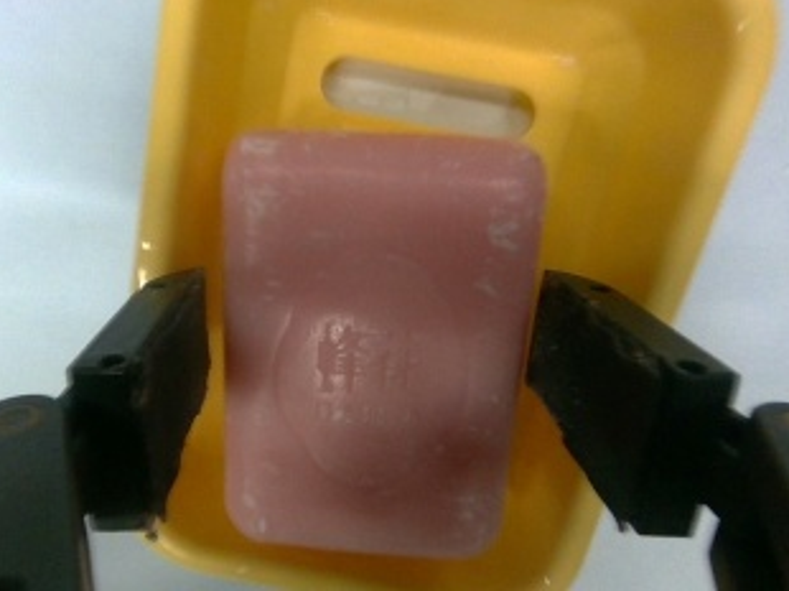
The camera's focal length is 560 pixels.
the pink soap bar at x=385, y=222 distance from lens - 7cm.
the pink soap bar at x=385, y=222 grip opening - 4cm.
